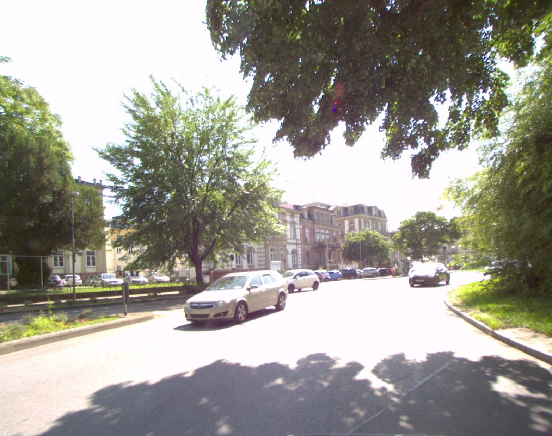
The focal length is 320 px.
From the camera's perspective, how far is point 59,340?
25.3 ft

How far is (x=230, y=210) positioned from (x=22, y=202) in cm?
1360

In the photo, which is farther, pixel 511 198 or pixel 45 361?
pixel 511 198

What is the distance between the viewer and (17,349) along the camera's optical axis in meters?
6.83

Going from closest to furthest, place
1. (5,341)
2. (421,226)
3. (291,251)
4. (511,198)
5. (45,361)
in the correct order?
(45,361) → (5,341) → (511,198) → (421,226) → (291,251)

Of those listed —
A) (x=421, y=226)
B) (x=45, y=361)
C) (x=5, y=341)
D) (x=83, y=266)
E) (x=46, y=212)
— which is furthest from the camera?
(x=421, y=226)

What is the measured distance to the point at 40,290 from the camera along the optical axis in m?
24.2

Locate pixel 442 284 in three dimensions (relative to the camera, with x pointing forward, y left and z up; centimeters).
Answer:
(2173, -1188, -476)

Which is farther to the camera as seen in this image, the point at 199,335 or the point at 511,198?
the point at 511,198

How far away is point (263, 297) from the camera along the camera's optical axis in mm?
10158

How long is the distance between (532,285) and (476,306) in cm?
204

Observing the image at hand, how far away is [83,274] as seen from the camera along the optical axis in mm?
43170

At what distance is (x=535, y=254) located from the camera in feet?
31.7

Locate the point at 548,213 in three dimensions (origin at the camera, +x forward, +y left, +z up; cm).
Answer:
(921, -803, 9)

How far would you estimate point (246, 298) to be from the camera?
934 centimetres

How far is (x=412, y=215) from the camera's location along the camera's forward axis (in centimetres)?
5218

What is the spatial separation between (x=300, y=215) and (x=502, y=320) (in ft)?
165

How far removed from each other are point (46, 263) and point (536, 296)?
99.2 feet

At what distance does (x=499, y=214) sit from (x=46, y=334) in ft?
44.5

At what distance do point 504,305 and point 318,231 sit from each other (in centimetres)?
5356

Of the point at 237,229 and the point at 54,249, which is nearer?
the point at 237,229

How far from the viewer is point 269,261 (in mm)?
47884

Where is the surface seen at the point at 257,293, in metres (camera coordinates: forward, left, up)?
(9.94, 0.55, -2.43)
